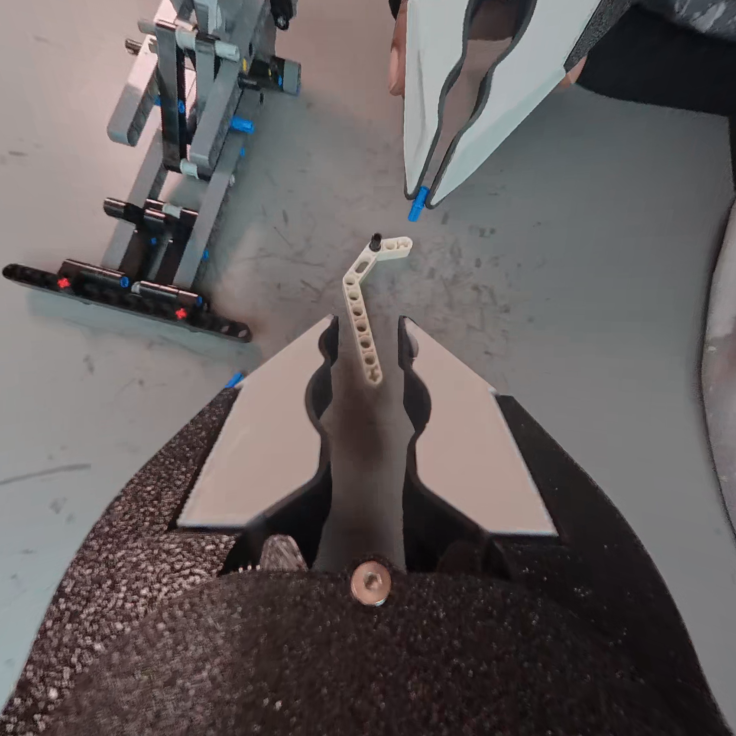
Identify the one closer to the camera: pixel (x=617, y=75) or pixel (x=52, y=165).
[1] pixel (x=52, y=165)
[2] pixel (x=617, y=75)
1
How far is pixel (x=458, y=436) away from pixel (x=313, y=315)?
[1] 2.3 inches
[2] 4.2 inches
2
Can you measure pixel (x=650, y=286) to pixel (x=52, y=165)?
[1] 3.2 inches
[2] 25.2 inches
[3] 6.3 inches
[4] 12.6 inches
4
